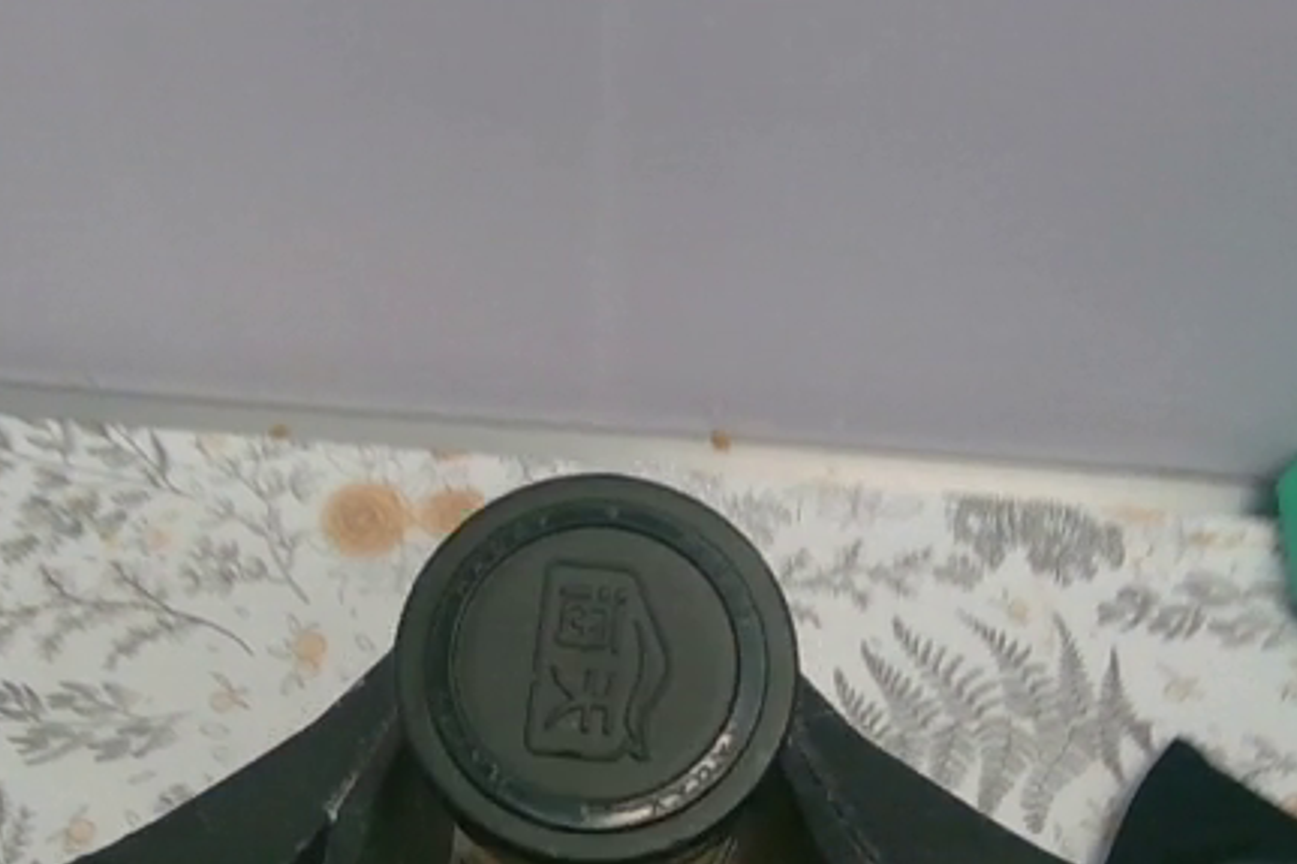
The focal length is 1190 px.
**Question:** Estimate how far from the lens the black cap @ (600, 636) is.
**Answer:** 10.4 cm

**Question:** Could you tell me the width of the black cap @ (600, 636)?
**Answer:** 3.5 cm

